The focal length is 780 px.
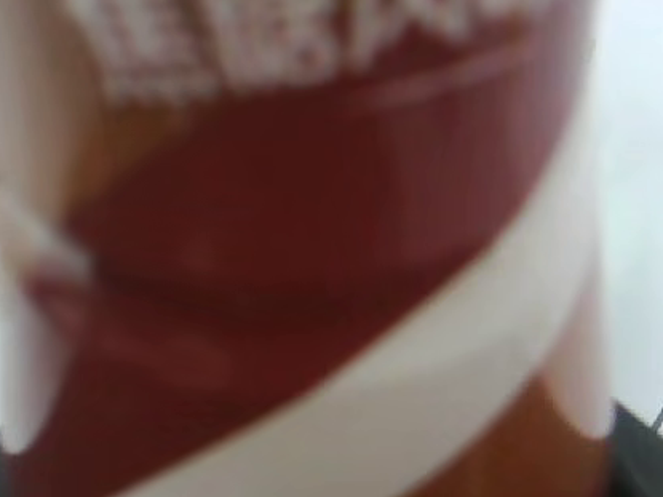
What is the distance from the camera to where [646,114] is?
0.415 metres

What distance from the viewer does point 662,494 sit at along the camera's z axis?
7.6 cm

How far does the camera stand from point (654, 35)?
39.6 cm

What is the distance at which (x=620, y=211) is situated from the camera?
1.468 ft

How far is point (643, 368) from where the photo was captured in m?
0.481
